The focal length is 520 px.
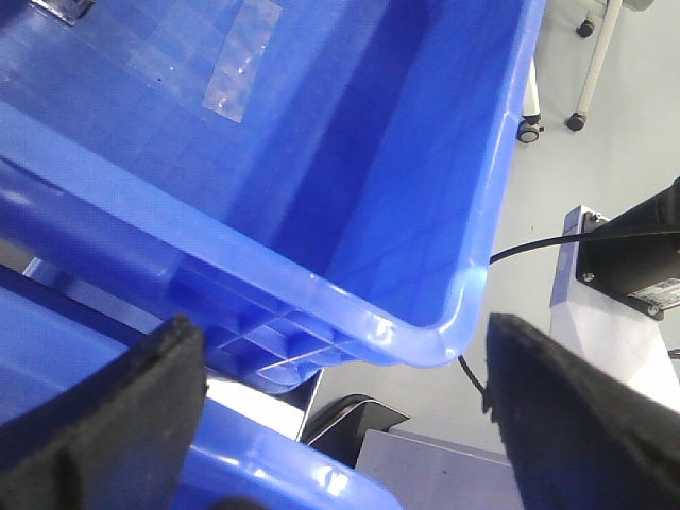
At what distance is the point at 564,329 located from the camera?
0.44 metres

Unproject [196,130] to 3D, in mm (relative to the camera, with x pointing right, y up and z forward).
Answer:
(-105, 73, 378)

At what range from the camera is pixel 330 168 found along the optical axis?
418mm

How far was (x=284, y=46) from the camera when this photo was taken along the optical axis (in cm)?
44.7

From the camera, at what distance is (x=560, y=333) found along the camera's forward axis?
44.1cm

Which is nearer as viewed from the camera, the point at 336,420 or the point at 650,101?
the point at 336,420

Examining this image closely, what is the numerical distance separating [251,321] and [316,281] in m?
0.06

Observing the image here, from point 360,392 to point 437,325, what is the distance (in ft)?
3.10

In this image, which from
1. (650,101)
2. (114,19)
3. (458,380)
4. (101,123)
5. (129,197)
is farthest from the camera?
(650,101)

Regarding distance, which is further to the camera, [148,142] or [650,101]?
[650,101]

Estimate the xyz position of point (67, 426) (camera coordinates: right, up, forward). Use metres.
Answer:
(-0.035, -0.025, 0.068)

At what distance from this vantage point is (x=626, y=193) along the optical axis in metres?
1.59

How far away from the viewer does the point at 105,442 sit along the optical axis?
72mm

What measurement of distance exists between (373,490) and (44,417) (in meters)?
0.13

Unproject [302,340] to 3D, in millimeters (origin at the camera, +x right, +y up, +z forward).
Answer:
(-17, -48, 230)

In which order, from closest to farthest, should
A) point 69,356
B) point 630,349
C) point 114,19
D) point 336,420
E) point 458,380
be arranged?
point 69,356
point 114,19
point 630,349
point 336,420
point 458,380

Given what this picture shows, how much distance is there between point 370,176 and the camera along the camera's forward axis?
42.7 centimetres

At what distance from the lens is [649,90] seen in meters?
1.84

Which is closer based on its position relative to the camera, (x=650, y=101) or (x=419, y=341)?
(x=419, y=341)

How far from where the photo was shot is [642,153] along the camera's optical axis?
168.9cm

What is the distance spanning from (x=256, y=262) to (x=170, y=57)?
10.69 inches

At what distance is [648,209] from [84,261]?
398 millimetres

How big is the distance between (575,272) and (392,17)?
0.29 metres
